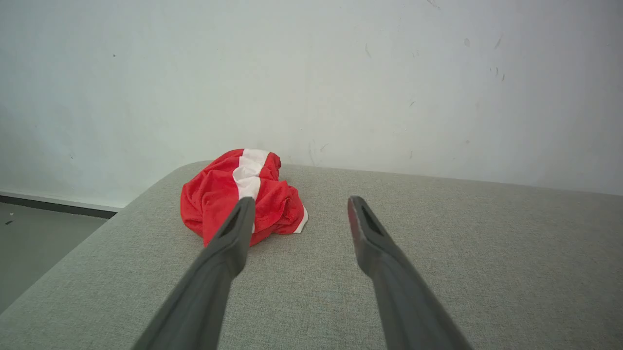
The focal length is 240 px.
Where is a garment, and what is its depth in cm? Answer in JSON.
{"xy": [241, 175], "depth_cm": 34.6}
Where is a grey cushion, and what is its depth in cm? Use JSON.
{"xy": [511, 247], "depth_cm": 29.5}
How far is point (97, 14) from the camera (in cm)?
57.5
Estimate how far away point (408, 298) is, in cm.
5.9
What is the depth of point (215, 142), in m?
0.70
